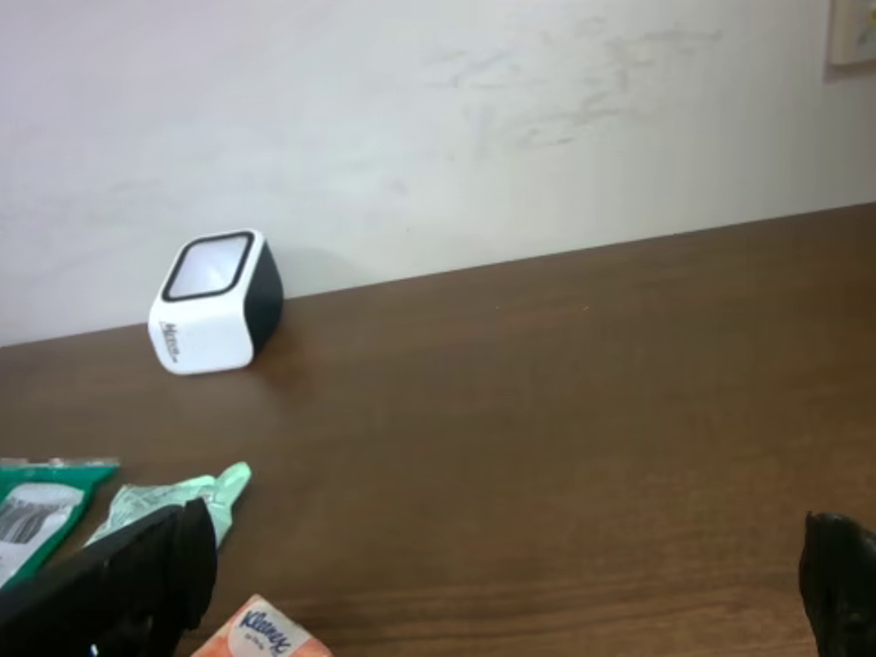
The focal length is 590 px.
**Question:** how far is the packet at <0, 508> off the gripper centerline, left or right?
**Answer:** For the packet at <0, 508>: 31.3 centimetres left.

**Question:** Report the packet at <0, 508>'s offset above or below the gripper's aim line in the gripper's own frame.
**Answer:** The gripper should go 18.8 centimetres down.

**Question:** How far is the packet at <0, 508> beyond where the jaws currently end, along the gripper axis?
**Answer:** Roughly 21.6 centimetres ahead of the tips.

